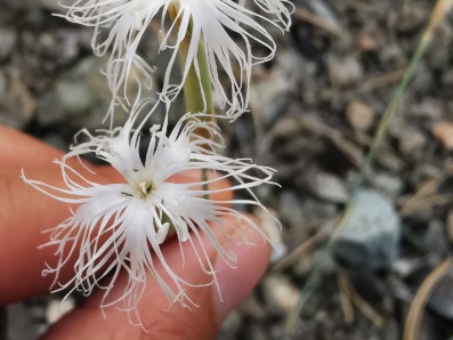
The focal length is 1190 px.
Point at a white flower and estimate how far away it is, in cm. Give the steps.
Pixel: (144, 208)
Endpoints: (46, 272), (247, 160)
Size in the image = sqrt((247 - 46)^2 + (272 - 160)^2) = 230 px
Actual size: about 3.5 cm
Distance = focal length * actual size / size in the image = 1190 * 3.5 / 230 = 18.1 cm
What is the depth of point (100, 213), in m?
0.182
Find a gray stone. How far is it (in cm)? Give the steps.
Pixel: (81, 97)
Endpoints: (38, 111), (152, 89)
Size in the image = sqrt((152 - 38)^2 + (111 - 89)^2) = 116 px
Actual size: about 2.7 cm
Distance = focal length * actual size / size in the image = 1190 * 2.7 / 116 = 27.7 cm
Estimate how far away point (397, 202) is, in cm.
27.4
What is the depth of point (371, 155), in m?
0.272
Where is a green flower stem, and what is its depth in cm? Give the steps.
Pixel: (196, 88)
Endpoints: (171, 13), (205, 195)
Size in the image = sqrt((205 - 171)^2 + (195 - 13)^2) = 185 px
Actual size: about 2.8 cm
Distance = focal length * actual size / size in the image = 1190 * 2.8 / 185 = 18.0 cm
